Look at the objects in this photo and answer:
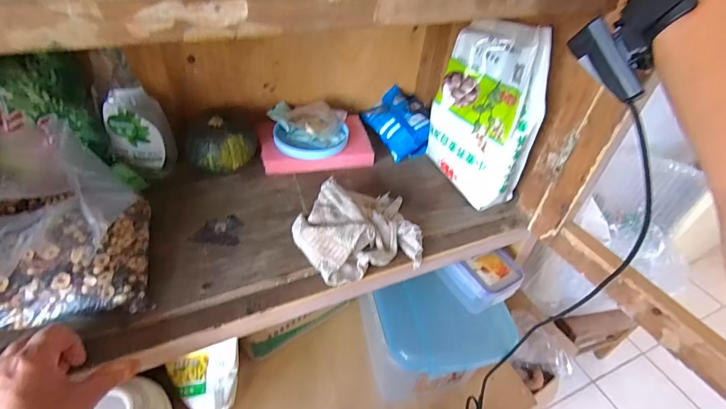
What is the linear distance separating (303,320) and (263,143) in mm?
323

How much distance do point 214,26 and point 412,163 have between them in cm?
43.9

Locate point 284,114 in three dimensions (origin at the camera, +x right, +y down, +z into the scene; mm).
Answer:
(-133, -152, 630)

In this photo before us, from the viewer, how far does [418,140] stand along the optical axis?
635mm

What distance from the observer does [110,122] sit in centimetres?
49.9

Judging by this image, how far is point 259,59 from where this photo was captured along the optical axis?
59.1 cm

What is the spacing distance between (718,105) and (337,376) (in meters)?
0.610

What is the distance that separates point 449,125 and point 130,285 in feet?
1.529

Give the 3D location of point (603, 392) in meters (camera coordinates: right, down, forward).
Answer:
(0.904, 0.708, 1.394)

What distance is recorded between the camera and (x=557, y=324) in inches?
48.78

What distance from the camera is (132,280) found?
15.74 inches

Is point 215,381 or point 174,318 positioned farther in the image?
point 215,381

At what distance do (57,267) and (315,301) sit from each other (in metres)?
0.267

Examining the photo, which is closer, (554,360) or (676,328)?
(676,328)

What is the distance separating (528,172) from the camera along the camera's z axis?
20.94 inches

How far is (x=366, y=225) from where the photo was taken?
45.5 centimetres

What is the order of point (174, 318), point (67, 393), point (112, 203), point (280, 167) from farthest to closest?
point (280, 167) → point (112, 203) → point (174, 318) → point (67, 393)

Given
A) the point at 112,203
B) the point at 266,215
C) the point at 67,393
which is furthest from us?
the point at 266,215

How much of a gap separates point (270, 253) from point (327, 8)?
300 millimetres

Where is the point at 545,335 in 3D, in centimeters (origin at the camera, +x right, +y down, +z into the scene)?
(60.4, 43.3, 122.2)

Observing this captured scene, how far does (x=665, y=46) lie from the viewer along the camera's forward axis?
246 mm

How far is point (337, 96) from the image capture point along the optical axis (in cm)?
68.6
